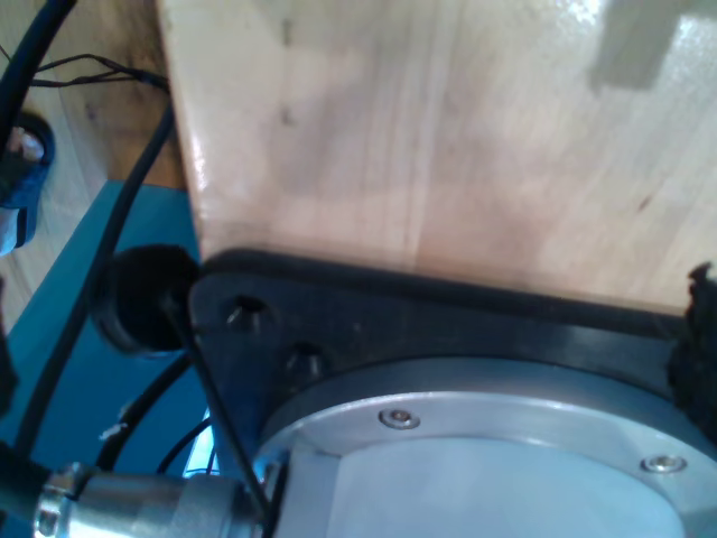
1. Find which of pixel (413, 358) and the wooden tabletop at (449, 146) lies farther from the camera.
pixel (413, 358)
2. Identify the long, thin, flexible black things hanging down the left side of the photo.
They are cables.
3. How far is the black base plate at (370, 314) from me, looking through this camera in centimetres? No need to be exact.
14
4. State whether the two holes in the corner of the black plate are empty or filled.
Empty-looking, with no bolt heads showing
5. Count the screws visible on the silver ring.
There are two screws visible on the silver ring.
